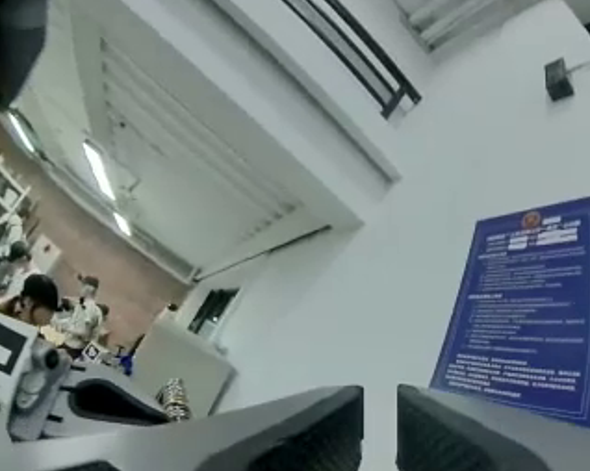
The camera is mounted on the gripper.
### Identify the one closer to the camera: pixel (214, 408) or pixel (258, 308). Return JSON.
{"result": "pixel (214, 408)"}

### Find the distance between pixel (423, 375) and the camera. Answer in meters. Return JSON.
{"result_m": 0.48}

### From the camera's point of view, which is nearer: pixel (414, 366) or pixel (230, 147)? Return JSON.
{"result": "pixel (414, 366)"}

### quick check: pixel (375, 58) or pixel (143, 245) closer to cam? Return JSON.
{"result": "pixel (375, 58)"}

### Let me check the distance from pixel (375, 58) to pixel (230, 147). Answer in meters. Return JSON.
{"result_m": 1.21}

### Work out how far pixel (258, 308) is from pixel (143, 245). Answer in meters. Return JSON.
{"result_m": 5.00}

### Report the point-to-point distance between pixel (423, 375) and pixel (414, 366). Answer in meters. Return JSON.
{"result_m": 0.04}

